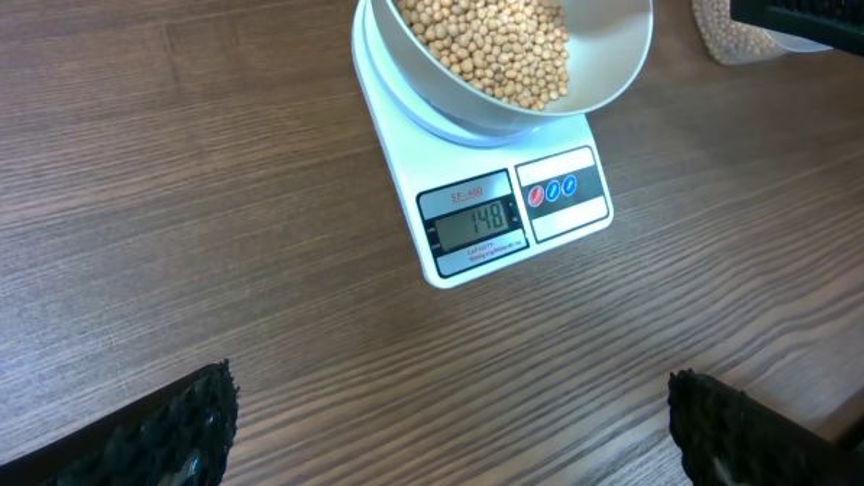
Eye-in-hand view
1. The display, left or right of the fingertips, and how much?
right 0.9 cm
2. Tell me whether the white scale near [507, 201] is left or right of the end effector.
right
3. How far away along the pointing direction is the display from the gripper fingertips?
around 20.2 cm
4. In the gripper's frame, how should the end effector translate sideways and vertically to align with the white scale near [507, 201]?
right 2.8 cm and down 5.0 cm
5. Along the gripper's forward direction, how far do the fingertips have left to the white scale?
around 21.6 cm
